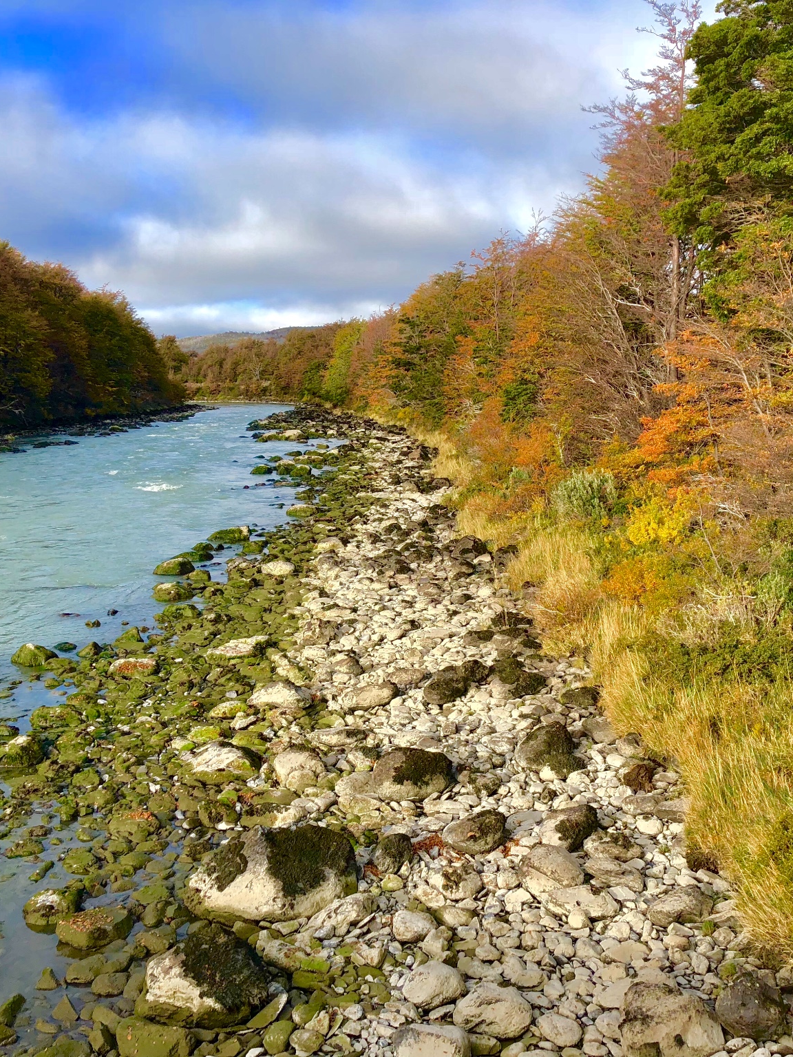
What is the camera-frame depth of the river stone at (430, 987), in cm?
421.9
